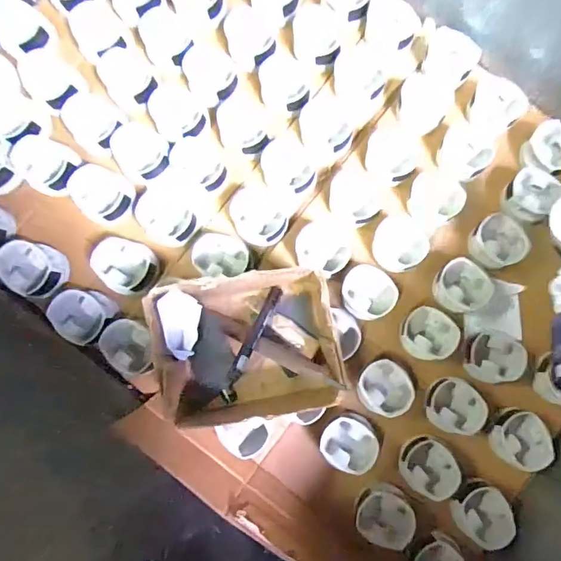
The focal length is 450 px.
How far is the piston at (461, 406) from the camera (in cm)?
63.0
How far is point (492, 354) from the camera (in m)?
0.62
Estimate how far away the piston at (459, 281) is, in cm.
65.3
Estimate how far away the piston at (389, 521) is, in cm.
62.3
